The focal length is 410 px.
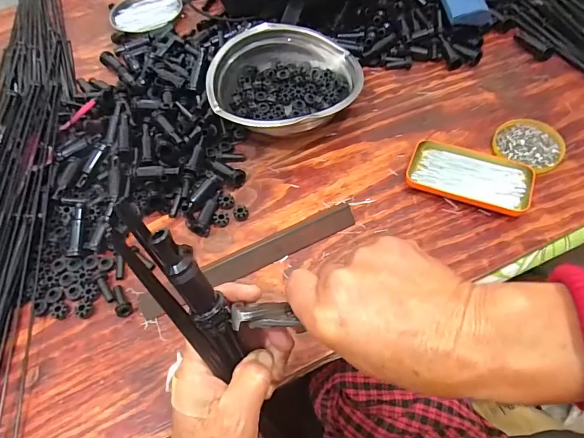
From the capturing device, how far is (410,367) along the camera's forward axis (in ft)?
0.663

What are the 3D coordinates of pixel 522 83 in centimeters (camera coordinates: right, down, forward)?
(35.0, -20.5, 62.1)

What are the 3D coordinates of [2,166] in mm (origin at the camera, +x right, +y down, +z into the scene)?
(-387, -70, 547)

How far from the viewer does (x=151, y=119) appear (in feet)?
1.895

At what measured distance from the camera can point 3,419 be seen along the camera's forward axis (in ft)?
1.349

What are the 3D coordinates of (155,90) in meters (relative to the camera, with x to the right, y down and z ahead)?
(-0.204, -0.191, 0.611)

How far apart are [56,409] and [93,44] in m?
0.646

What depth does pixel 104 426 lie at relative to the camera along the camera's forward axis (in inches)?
16.02

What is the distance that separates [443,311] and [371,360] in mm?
44

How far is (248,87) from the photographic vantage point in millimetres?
606

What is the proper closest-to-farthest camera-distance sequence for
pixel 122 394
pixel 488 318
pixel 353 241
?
pixel 488 318 → pixel 122 394 → pixel 353 241

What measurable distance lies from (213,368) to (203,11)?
73.5 centimetres

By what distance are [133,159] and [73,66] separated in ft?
1.056

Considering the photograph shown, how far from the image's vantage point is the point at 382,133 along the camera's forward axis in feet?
1.909

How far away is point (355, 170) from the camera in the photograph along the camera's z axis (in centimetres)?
55.0

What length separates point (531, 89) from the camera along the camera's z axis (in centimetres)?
61.4

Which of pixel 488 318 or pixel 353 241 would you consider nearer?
pixel 488 318

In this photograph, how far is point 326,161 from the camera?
56.0 centimetres

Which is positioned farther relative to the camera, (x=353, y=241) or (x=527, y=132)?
(x=527, y=132)

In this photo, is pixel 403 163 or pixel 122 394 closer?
pixel 122 394

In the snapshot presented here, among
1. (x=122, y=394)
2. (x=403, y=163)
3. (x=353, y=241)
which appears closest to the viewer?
(x=122, y=394)

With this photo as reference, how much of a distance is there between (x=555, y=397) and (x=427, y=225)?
0.327 m

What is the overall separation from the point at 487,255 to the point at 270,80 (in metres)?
0.387
